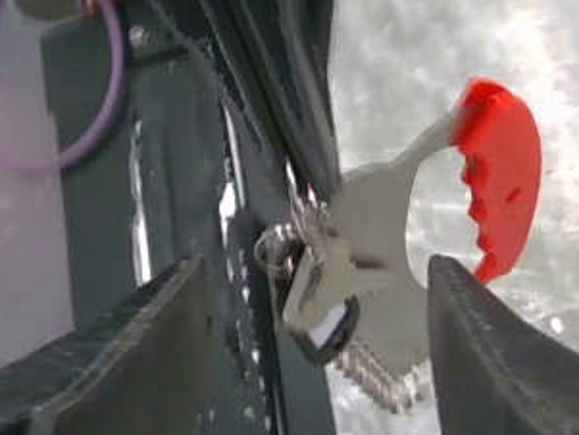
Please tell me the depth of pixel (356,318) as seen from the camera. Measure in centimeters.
20.6

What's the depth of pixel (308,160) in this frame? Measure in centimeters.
16.0

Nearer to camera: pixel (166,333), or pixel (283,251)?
pixel (166,333)

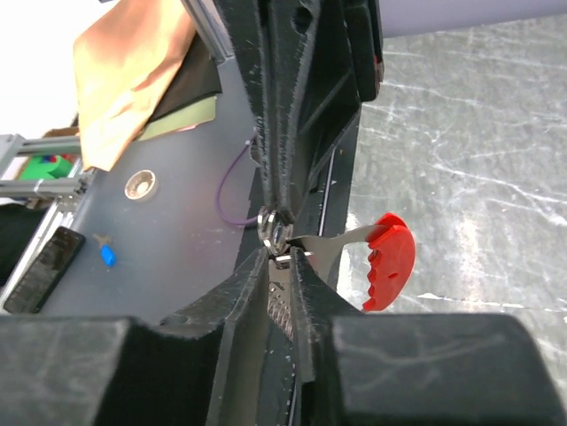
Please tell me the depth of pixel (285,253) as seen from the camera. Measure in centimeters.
15.4

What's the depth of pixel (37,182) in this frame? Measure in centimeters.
73.9

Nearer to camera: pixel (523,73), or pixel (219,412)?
pixel (219,412)

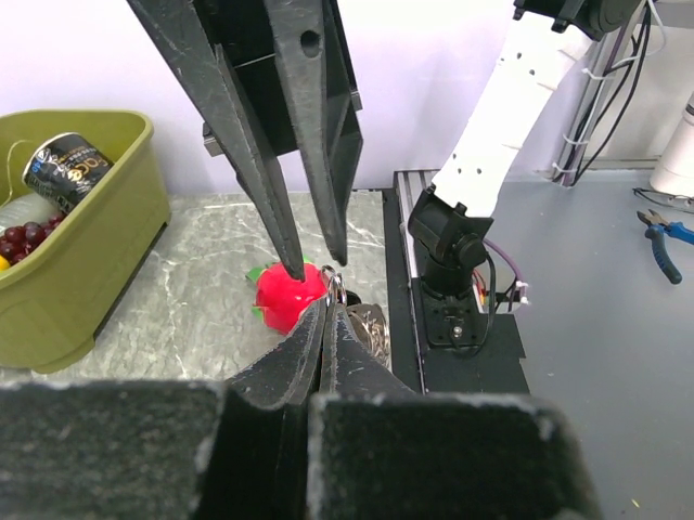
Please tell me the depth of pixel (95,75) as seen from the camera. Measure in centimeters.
67.2

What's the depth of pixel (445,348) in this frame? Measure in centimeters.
51.0

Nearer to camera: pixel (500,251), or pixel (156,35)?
pixel (156,35)

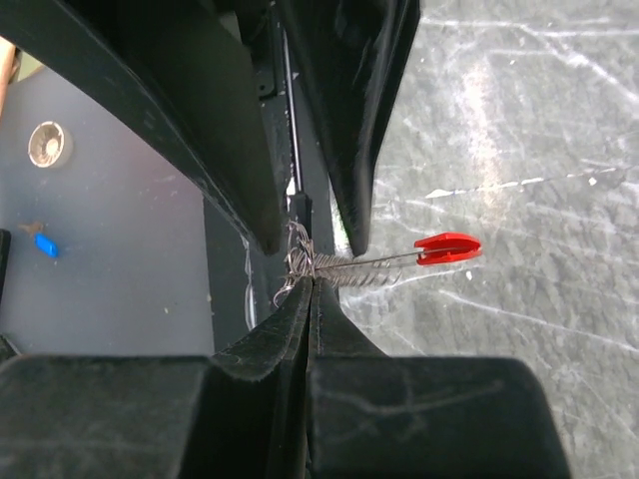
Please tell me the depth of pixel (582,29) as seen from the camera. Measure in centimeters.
38.0

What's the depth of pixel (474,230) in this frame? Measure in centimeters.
38.8

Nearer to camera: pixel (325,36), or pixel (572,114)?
pixel (325,36)

